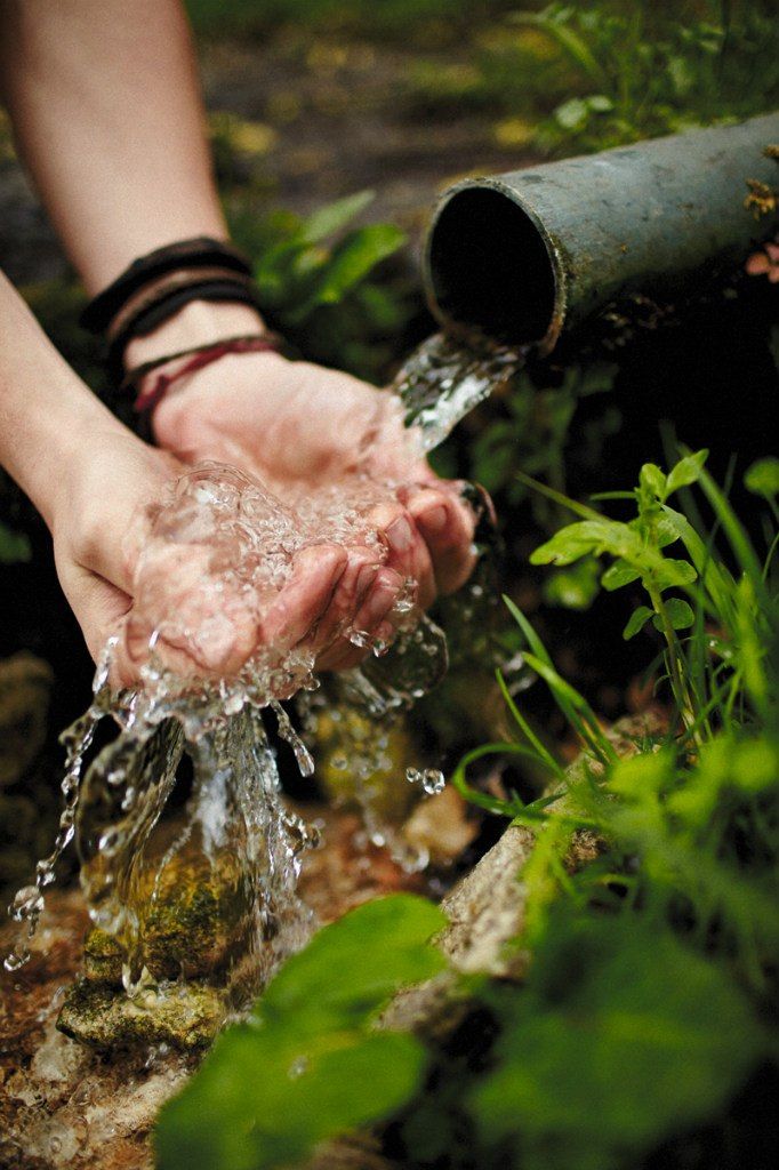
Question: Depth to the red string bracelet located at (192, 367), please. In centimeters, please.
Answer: Approximately 36.8 cm.

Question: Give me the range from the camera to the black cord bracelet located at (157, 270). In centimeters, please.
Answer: Looks like 37.6 cm.

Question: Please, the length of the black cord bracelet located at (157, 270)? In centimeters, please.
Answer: Looks like 6.6 cm.

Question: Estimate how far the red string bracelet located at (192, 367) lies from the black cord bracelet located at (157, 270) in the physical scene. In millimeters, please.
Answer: It comes to 44 mm.

